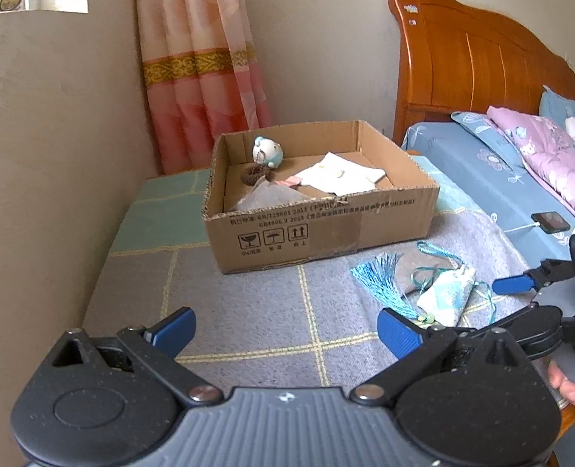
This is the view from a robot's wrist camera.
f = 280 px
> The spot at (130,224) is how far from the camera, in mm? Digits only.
381
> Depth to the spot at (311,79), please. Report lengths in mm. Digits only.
1032
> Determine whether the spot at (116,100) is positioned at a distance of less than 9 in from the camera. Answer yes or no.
No
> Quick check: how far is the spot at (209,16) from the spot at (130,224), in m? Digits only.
0.55
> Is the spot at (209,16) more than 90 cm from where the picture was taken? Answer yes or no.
No
